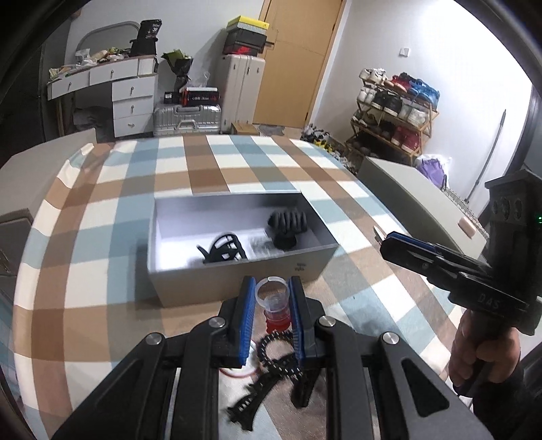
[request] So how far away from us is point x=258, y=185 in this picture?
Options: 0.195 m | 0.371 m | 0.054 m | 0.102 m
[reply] 0.371 m
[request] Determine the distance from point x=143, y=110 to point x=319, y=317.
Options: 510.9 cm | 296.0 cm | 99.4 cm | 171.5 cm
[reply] 171.5 cm
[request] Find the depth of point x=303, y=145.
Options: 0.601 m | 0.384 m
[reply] 0.601 m
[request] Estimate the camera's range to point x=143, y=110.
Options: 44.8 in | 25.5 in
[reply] 44.8 in
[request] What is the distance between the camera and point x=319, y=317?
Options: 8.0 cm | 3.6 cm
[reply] 8.0 cm
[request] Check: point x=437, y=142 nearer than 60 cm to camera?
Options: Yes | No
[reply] No
